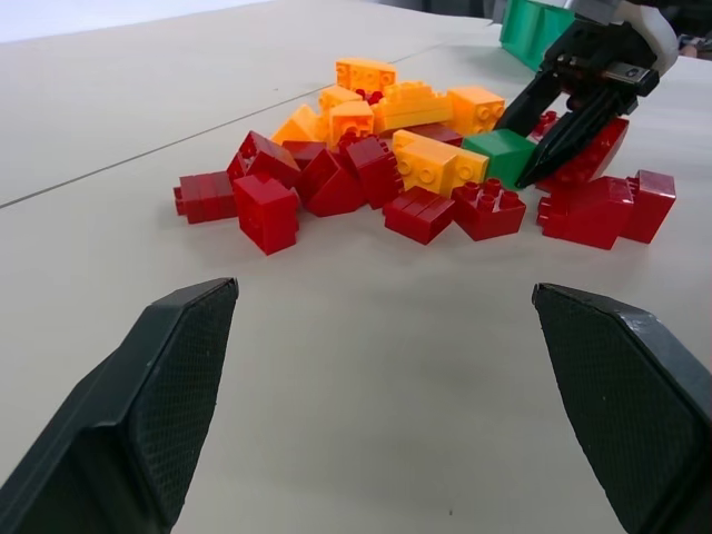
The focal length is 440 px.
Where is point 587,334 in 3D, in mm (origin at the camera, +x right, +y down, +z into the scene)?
(43, 12, 80)

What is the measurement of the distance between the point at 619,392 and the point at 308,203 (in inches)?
8.57

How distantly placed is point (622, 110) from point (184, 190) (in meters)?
0.268

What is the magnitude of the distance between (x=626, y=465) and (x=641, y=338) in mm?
20

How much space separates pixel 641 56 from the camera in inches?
10.05

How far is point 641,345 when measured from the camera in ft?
0.223

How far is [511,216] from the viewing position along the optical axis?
0.256 meters

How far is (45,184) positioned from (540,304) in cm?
30.9

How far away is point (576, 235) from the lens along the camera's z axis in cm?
25.9

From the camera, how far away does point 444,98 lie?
328mm

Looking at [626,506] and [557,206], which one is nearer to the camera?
[626,506]

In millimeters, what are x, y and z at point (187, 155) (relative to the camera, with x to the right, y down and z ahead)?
(-124, -83, 320)

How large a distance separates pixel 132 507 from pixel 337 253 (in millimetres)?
187

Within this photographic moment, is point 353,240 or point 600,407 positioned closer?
point 600,407

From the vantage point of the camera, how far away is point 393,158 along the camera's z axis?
264 millimetres

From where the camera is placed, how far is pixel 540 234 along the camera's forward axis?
266 millimetres

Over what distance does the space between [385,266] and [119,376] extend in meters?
0.182

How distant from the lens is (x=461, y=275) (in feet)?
0.765

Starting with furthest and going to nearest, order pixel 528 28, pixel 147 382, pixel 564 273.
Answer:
pixel 528 28
pixel 564 273
pixel 147 382

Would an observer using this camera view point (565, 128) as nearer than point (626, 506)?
No

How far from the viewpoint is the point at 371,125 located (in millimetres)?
297

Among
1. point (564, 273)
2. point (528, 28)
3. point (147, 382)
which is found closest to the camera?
point (147, 382)

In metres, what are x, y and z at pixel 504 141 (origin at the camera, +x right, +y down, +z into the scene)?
(0.096, -0.082, 0.284)
